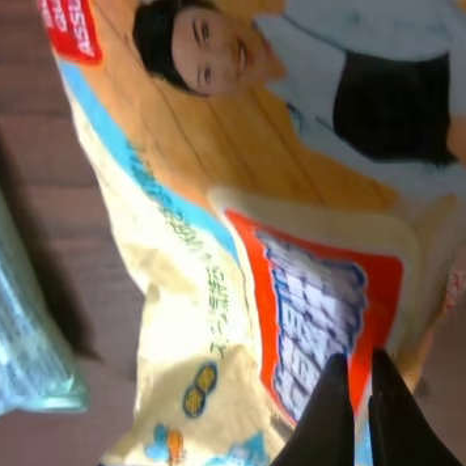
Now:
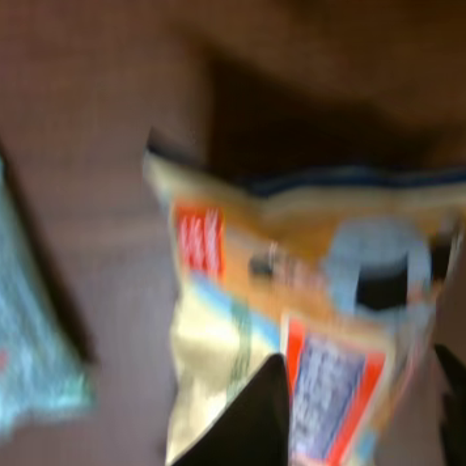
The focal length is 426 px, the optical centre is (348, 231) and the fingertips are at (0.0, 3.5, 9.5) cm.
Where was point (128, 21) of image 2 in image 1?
out of view
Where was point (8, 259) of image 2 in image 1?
out of view
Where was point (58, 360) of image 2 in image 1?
[41, 358]
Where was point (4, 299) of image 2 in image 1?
out of view
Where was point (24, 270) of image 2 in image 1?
out of view
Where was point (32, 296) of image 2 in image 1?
[8, 280]
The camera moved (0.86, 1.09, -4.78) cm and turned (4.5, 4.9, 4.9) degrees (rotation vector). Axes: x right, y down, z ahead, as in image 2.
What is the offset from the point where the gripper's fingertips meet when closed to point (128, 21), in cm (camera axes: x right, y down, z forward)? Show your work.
In image 1: out of view, so can't triangulate
Depth ~ 16.5 cm
Right of the camera = (x - centre x) * depth / focal length = (128 - 348) * 16.5 / 426 = -8.5 cm
Down from the camera = (y - centre y) * depth / focal length = (21 - 231) * 16.5 / 426 = -8.1 cm
Offset = (right, down, depth) - fingertips = (-8.5, -8.1, 16.5) - (0.0, 3.5, 9.5) = (-8.5, -11.6, 7.0) cm
If I closed now, would that point be between the fingertips? no
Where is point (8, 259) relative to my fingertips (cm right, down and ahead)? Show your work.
In image 1: out of view, so can't triangulate
Depth ~ 17.2 cm
Right of the camera ~ -13.9 cm
Down from the camera ~ 1.2 cm
Offset = (right, down, depth) - fingertips = (-13.9, 1.2, 17.2) - (0.0, 3.5, 9.5) = (-13.9, -2.3, 7.7) cm
If I closed now, would that point be between the fingertips? no
